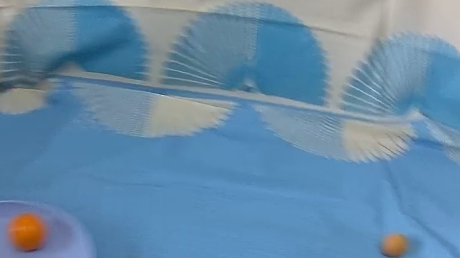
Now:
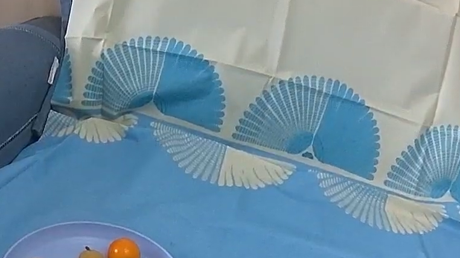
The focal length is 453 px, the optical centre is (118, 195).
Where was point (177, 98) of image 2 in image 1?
[96, 52]
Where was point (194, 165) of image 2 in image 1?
[119, 120]
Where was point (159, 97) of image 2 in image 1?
[77, 54]
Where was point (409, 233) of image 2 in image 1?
[373, 161]
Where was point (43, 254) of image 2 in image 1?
out of view
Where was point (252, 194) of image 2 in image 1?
[184, 141]
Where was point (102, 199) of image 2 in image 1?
[16, 174]
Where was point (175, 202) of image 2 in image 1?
[96, 164]
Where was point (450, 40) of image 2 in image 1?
out of view
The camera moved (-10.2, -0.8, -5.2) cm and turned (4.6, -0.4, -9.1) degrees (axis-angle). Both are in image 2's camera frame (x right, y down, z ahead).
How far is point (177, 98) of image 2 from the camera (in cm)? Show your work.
Same point in image 1: (96, 52)
Lens distortion: too large to triangulate
Depth ≈ 78.0 cm
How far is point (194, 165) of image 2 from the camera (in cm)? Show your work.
Same point in image 1: (119, 120)
Lens distortion: small
With the camera's turn undone = (119, 120) rotated by (-4.6, 0.4, 9.1) degrees = (131, 158)
Parallax in x = 131 − 194 = -63 px
Pixels from centre = 131 − 118 = 13 px
Depth = (focal length × move right − pixels from centre × move ahead) / parallax = (453 × (-10.2) − 13 × (-5.2)) / (-63) = (-4620.6 − (-67.6)) / (-63) = -4553 / (-63) = 72.3 cm
